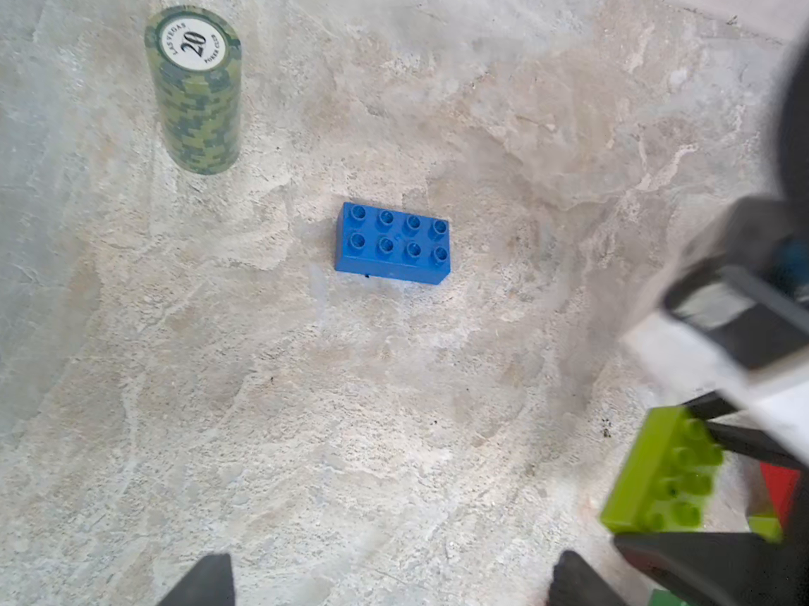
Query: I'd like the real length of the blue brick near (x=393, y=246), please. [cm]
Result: 6 cm end to end.
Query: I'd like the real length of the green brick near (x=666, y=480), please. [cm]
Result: 5 cm end to end.
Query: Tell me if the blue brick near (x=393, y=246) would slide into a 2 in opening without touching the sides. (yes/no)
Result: yes
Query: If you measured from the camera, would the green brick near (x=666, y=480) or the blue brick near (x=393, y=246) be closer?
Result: It looks like the green brick is nearer.
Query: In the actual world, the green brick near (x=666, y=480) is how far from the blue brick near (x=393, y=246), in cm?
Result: They're about 16 cm apart.
